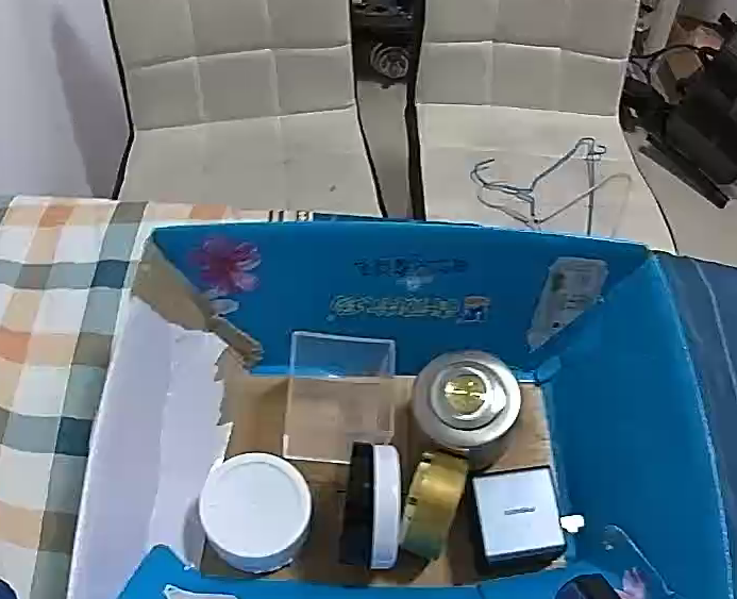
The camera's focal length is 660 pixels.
<question>How far away does pixel (x=314, y=343) sit from the point where this was shot?</question>
<answer>The depth is 43.9 centimeters.</answer>
<question>How far does pixel (x=126, y=435) lie from the point of view of this shot?</question>
<answer>It's about 33.6 centimeters away.</answer>
<question>Report the point-to-point distance between pixel (x=640, y=101) and pixel (x=29, y=152).</question>
<answer>Just about 164.2 centimeters.</answer>
<question>I'd like the distance from the camera to pixel (x=29, y=152).</question>
<answer>Roughly 99.2 centimeters.</answer>
<question>Estimate, in the real 3D scene, the distance from pixel (x=314, y=343) to pixel (x=126, y=435).</question>
<answer>Around 14.8 centimeters, point to point.</answer>
<question>When you look at this picture and think about how far things are from the camera, which would you say is nearer, pixel (x=190, y=292) or pixel (x=640, y=101)?</question>
<answer>Pixel (x=190, y=292).</answer>
<question>Which sits in front relative to the camera, pixel (x=606, y=148) or pixel (x=705, y=184)?</question>
<answer>Pixel (x=606, y=148) sits closer.</answer>
